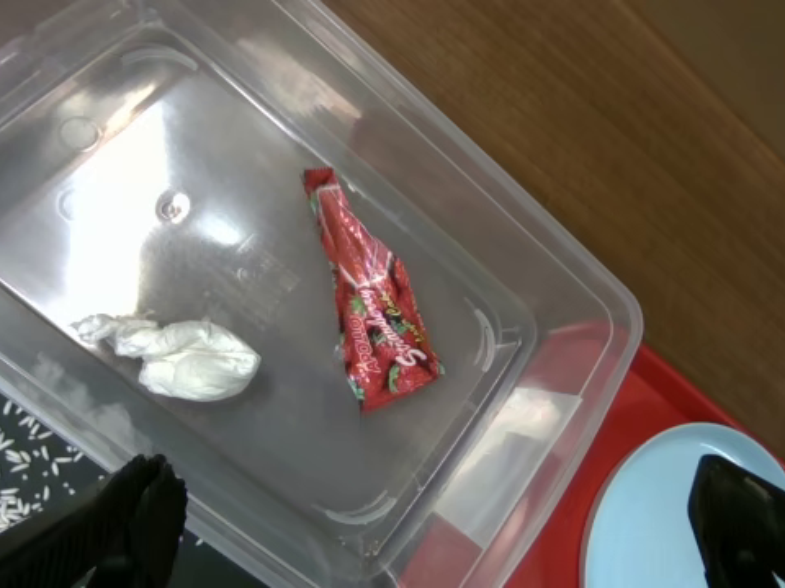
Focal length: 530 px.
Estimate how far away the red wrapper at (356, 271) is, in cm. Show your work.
Real size ≈ 13.5 cm
Edges: (319, 170), (403, 396)
Apparent size = sqrt((403 - 319)^2 + (396 - 170)^2) = 241 px
Depth = focal length * real size / apparent size = 530 * 13.5 / 241 = 29.7 cm
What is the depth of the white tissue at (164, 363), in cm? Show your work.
Real size ≈ 3.3 cm
Edges: (162, 395), (167, 325)
Apparent size = sqrt((167 - 162)^2 + (395 - 325)^2) = 70 px
Depth = focal length * real size / apparent size = 530 * 3.3 / 70 = 25.0 cm
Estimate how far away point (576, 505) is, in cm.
33.1
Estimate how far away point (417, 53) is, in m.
0.355
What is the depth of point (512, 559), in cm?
20.7
